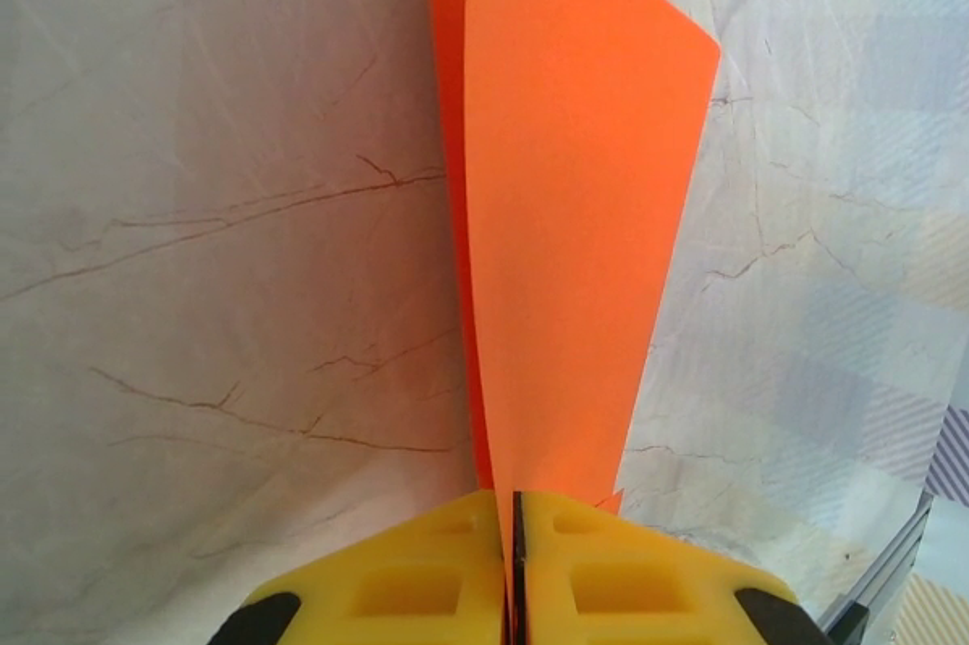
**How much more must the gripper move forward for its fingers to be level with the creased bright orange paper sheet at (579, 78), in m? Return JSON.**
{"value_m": 0.051}

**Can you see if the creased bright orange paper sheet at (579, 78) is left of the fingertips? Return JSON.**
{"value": false}

